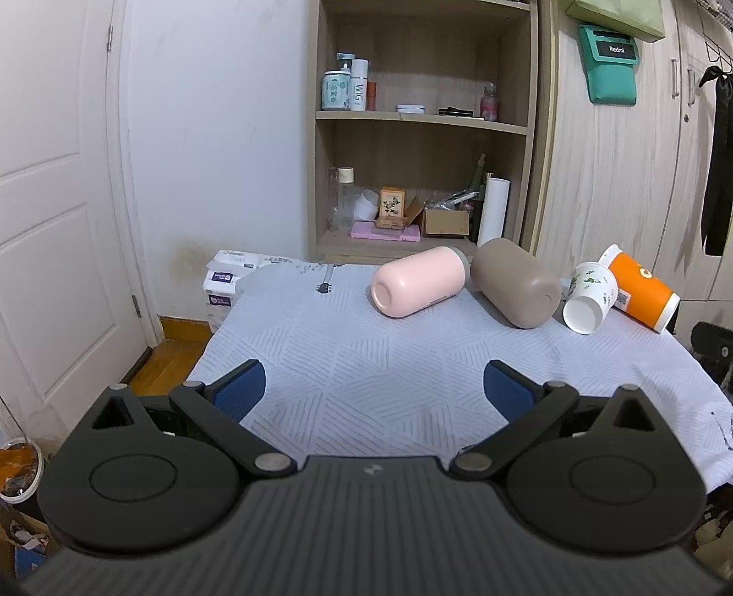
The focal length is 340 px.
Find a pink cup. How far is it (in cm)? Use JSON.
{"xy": [419, 288], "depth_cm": 36.0}
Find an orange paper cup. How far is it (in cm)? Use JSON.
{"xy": [642, 294], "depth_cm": 35.6}
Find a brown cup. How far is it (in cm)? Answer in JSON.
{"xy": [516, 289], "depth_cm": 33.9}
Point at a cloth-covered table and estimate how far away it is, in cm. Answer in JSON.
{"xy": [367, 376], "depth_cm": 28.6}
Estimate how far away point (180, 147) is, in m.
1.011
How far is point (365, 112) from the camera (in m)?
0.657
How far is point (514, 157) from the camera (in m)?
0.715
